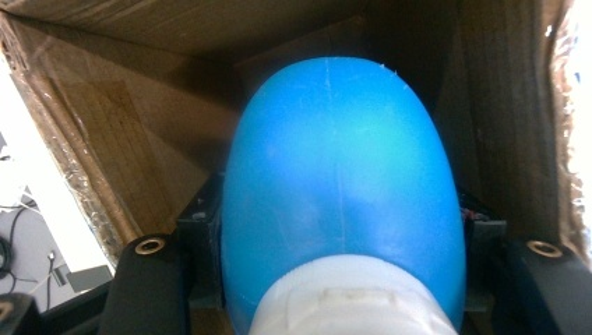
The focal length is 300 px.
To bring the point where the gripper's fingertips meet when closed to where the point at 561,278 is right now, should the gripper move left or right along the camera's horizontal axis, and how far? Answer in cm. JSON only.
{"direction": "right", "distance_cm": 4.3}

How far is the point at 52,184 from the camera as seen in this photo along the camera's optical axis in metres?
0.27

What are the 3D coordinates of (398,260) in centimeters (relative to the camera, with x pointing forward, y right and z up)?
(6.5, 2.2, -2.0)

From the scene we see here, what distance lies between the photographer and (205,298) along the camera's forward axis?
7.8 centimetres

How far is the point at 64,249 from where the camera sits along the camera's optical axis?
0.936 feet

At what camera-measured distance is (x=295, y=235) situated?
0.07 metres

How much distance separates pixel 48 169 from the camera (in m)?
0.26

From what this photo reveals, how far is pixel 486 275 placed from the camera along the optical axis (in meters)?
0.08

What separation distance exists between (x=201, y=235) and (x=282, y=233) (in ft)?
0.07

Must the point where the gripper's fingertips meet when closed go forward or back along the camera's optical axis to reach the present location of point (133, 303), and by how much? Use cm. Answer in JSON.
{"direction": "back", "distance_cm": 5.8}

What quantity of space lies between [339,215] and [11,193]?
53.44 inches

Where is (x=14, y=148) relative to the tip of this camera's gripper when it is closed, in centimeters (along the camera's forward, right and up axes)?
(14.9, -25.5, 2.5)

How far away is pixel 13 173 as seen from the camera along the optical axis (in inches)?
39.21

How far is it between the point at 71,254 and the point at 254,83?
24.4cm

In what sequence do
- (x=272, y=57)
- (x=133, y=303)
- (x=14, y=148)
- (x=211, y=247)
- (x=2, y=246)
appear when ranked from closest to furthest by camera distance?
(x=133, y=303) → (x=211, y=247) → (x=272, y=57) → (x=14, y=148) → (x=2, y=246)

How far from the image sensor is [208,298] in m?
0.08

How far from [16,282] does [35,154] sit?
1240 mm

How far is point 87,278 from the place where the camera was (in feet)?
0.96

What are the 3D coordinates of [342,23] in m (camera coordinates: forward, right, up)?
(0.201, 0.031, 0.097)

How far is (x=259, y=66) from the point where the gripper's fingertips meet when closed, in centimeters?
12.8

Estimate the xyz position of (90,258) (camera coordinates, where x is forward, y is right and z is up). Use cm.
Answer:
(28.5, -19.6, -8.6)

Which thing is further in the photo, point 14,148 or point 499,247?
point 14,148

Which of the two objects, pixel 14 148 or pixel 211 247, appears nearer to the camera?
pixel 211 247

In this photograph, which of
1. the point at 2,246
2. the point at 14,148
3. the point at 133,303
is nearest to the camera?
the point at 133,303

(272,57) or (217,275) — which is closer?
(217,275)

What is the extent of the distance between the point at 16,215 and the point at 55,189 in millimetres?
1082
